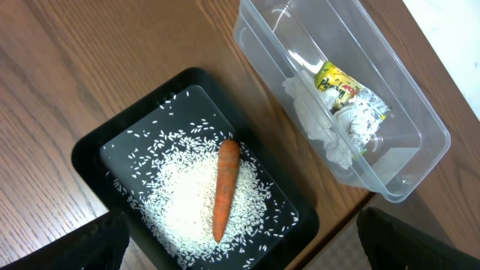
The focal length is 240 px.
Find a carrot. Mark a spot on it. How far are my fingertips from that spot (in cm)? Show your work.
Where the fingertips would meet: pixel (239, 221), depth ≈ 9.5 cm
Carrot: pixel (229, 153), depth ≈ 31.1 cm
Forward = object depth - fingertip depth = 31.1 - 9.5 = 21.6 cm
Right of the fingertips ≈ -1.5 cm
Down from the fingertips ≈ -1.1 cm
Total distance = √(forward² + right² + down²) = √(21.6² + (-1.5)² + (-1.1)²) = 21.7 cm
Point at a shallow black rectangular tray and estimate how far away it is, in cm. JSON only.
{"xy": [91, 167], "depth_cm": 28.9}
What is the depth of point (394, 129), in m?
0.368
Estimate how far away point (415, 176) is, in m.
0.306
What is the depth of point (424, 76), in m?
0.448
